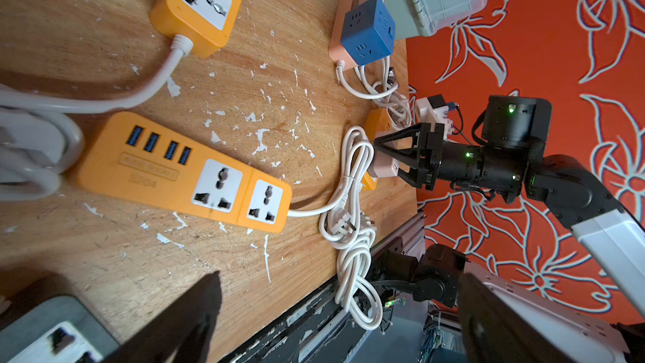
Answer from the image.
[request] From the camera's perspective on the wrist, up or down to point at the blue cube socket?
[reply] up
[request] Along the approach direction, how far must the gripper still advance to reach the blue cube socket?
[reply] 299 mm
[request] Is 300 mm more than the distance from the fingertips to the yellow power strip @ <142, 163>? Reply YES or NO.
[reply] YES
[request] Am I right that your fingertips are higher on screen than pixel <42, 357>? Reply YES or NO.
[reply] YES
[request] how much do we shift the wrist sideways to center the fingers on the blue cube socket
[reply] right: 45 mm
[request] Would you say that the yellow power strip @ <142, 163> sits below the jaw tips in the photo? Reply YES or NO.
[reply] NO
